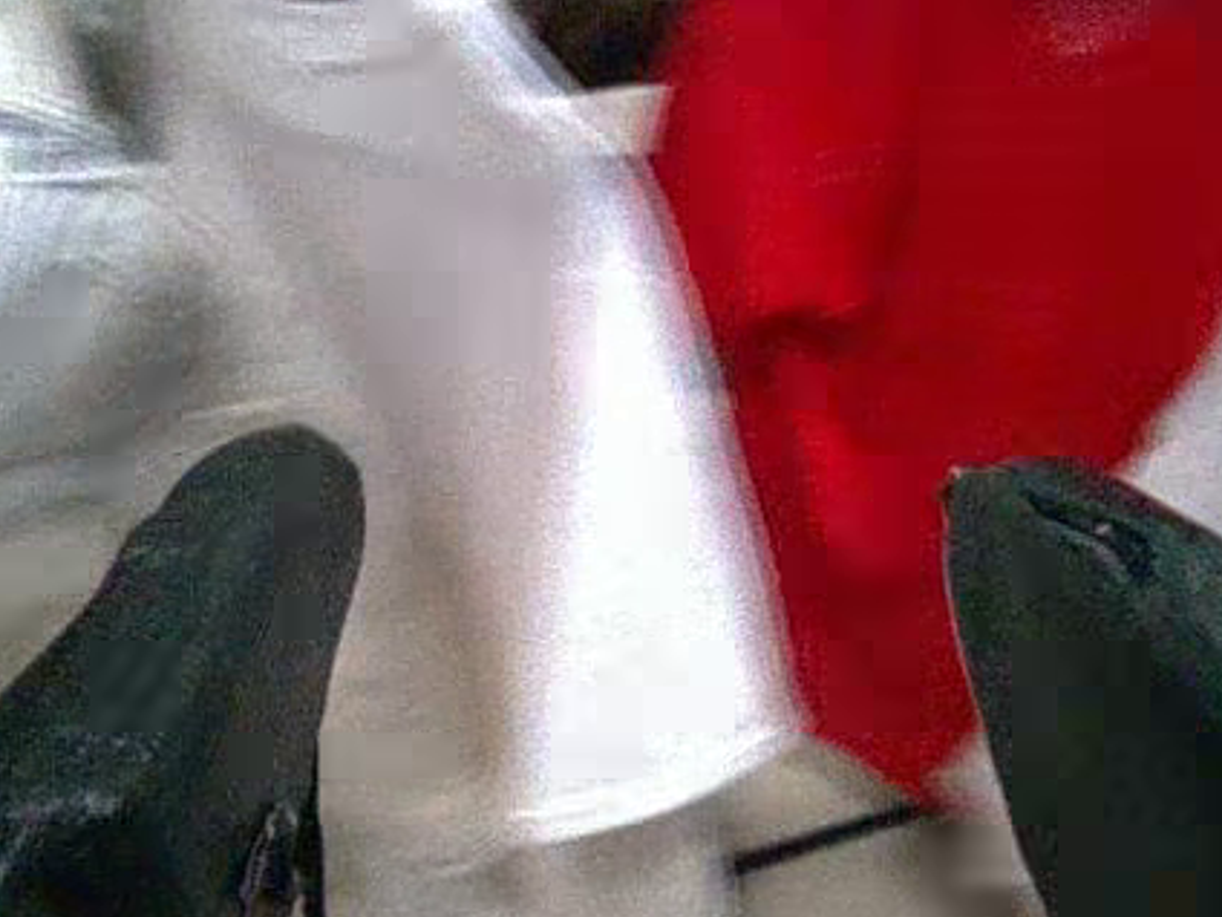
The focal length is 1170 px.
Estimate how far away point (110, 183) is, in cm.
30.4
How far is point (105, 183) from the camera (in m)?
0.303
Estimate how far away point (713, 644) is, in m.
0.380
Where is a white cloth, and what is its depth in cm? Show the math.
Pixel: (546, 627)
Edge pixels: (348, 2), (593, 832)
Size in the image = sqrt((593 - 348)^2 + (832 - 2)^2) = 865 px
Actual size: about 27.1 cm
Depth = focal length * actual size / size in the image = 1170 * 27.1 / 865 = 36.7 cm
